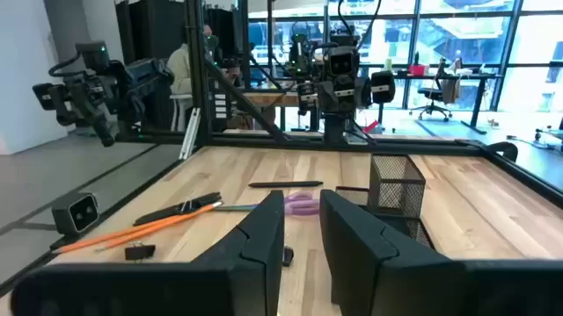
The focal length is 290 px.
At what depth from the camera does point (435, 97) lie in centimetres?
377.0

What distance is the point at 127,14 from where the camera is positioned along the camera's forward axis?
3.32 m

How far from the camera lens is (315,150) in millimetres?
746

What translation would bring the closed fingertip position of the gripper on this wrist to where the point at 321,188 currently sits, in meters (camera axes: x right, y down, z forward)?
(0.070, 0.042, 0.441)

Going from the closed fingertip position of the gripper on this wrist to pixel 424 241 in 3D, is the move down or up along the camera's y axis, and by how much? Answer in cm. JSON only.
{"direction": "down", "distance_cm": 10.0}

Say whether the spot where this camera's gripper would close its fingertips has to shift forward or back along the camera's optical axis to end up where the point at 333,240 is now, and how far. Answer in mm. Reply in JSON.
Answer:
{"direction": "back", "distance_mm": 21}

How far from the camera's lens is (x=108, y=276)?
3.3 cm

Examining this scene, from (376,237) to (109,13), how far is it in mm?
4779

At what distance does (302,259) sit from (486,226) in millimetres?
290

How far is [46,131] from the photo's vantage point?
371.6 centimetres

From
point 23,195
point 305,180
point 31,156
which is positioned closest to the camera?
point 305,180

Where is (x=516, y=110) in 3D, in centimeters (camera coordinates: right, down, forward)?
(316.3, -62.4, 377.4)

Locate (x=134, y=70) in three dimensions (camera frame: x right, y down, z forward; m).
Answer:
(-0.408, -0.242, 0.798)

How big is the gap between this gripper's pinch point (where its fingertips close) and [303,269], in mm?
253

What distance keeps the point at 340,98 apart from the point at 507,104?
14.336 feet

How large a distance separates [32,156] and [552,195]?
13.827 feet

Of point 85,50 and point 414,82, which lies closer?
point 85,50

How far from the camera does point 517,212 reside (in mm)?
456

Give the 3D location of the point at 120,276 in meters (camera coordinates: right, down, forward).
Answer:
(-0.019, 0.014, 0.033)

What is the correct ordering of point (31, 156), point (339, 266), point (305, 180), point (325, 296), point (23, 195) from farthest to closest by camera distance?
point (31, 156), point (23, 195), point (305, 180), point (325, 296), point (339, 266)

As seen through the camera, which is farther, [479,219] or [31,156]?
[31,156]

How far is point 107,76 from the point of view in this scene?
28.63 inches

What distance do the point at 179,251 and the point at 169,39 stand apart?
357.1 centimetres

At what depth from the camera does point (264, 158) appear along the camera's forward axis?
2.278ft

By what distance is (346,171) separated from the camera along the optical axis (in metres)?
0.62

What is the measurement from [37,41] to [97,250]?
4502 mm
